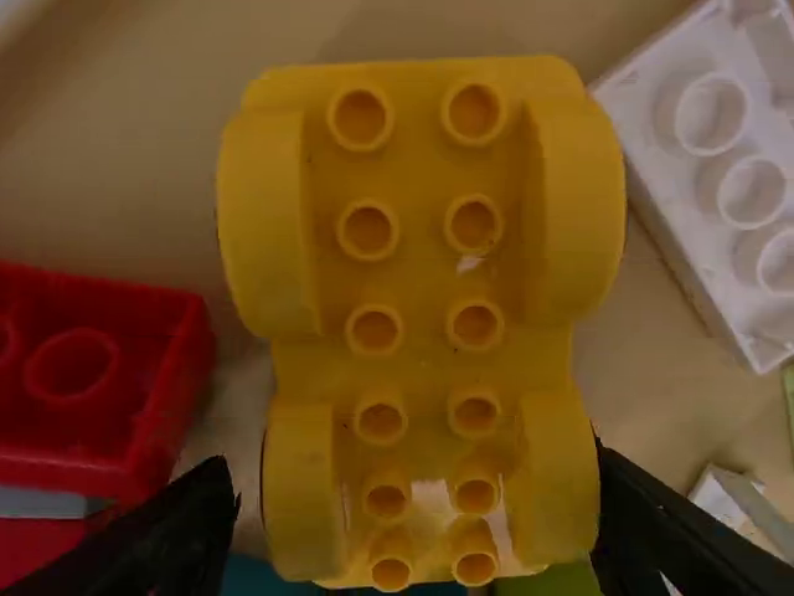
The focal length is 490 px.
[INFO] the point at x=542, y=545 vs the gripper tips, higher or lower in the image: Lower
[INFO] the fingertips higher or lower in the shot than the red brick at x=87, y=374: Lower
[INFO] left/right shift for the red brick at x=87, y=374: Left: 55 mm
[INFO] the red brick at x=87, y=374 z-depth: 81 mm
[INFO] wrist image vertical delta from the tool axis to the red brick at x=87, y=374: Up: 26 mm
